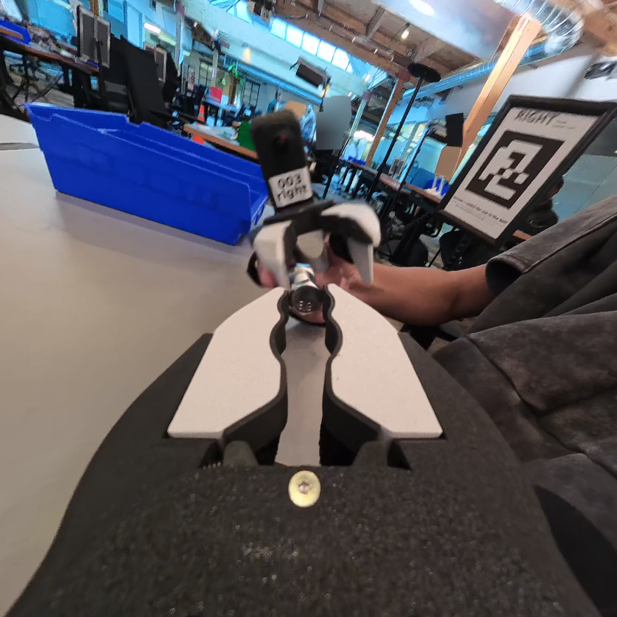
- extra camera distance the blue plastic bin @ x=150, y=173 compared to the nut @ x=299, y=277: 218 mm
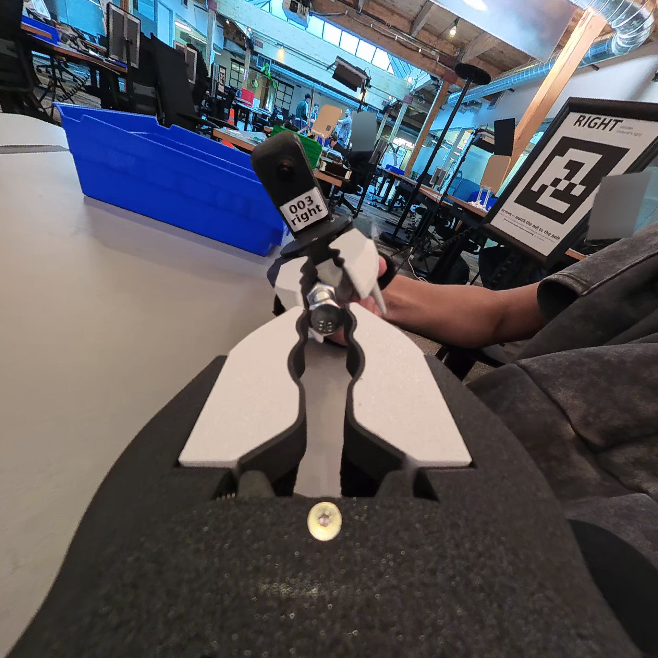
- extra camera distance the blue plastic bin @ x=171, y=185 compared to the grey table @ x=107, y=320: 142 mm
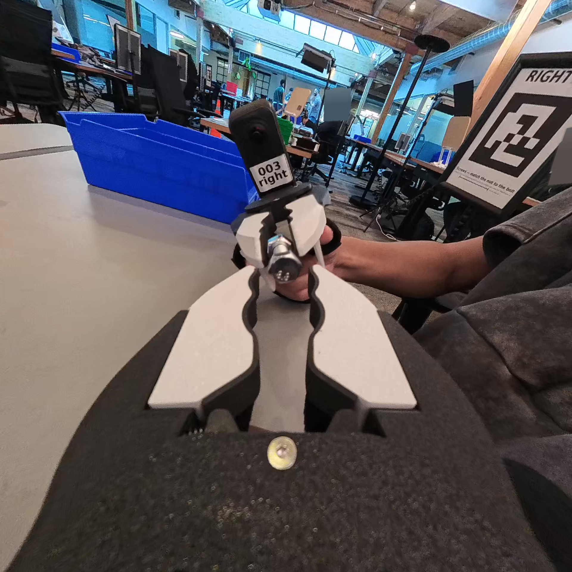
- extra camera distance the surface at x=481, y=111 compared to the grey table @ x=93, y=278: 2925 mm
